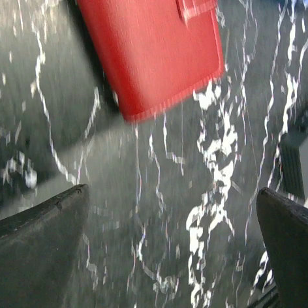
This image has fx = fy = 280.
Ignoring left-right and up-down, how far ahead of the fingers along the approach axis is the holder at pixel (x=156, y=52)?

Roughly 2.2 inches.

